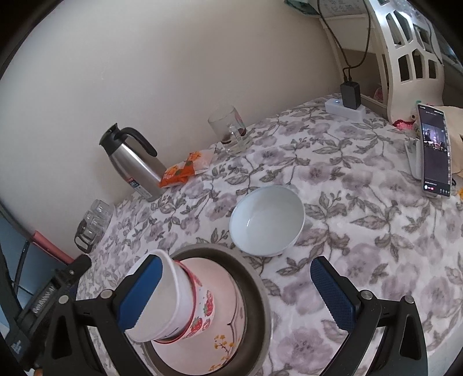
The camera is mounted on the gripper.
Compared to the strawberry bowl at (202, 309), which way vertically is the loose white bowl at (268, 221) in the image, down or up?
up
Looking at the steel basin at (260, 292), would the loose white bowl at (268, 221) have to come closer to the camera or go farther from it to end up there?
closer
Is the loose white bowl at (268, 221) broader than 70 millimetres?
yep
Would a person carrying the steel basin at (260, 292) over to the plain white bowl at (174, 295) have to move it toward the right or the left side of the photo?
left
Would a person carrying the plain white bowl at (174, 295) over to the loose white bowl at (268, 221) have to move it toward the right or the left side of the photo?
right
With respect to the camera, is the strawberry bowl at (202, 309) moved farther or closer when it's brought to the loose white bowl at (268, 221)?
farther
